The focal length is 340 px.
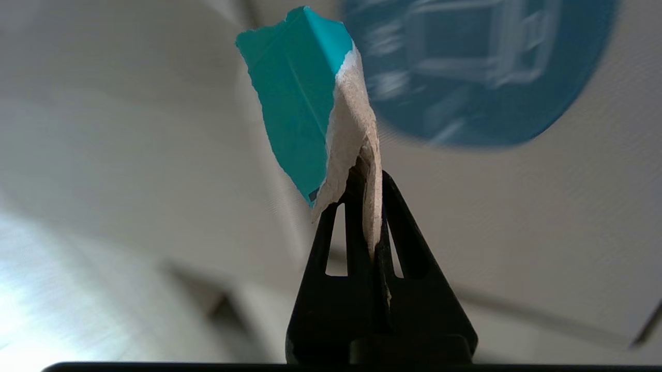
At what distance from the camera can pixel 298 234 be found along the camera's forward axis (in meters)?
0.21

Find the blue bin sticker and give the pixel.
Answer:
(481, 72)
